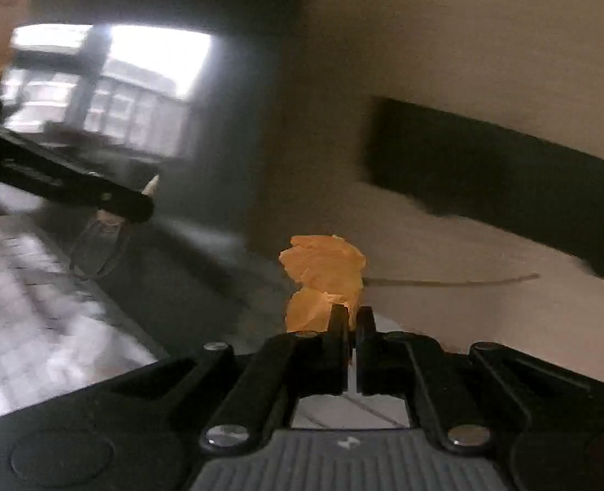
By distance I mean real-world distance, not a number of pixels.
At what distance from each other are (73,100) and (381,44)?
424mm

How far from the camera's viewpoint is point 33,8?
0.614 metres

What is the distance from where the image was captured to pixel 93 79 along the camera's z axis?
1.506ft

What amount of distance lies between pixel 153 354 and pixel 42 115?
437mm

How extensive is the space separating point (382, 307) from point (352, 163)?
152 mm

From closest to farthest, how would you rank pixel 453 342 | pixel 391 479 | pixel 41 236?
1. pixel 391 479
2. pixel 453 342
3. pixel 41 236

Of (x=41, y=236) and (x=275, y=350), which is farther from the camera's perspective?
(x=41, y=236)

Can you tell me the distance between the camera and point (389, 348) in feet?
0.313

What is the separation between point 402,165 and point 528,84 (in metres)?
0.142

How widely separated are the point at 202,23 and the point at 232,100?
10.1 centimetres

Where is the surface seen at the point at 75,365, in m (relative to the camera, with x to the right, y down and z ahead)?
(-0.261, 0.138, 0.403)

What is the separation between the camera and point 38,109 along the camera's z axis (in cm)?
56.2

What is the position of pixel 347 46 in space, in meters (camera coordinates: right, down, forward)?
(0.043, -0.204, 0.386)

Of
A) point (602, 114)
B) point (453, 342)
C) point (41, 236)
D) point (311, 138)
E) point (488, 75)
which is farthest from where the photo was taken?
point (41, 236)

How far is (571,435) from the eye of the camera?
49 mm

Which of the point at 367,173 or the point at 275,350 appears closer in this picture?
the point at 275,350

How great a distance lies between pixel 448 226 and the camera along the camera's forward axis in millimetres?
360

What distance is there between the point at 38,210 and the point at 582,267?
73.9cm

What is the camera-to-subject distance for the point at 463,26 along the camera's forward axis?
1.027 feet

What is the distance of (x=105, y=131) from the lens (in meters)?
0.438

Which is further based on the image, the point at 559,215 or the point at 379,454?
the point at 559,215

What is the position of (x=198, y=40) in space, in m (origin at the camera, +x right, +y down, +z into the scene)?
(-0.104, -0.193, 0.349)

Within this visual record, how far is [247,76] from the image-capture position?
0.318m
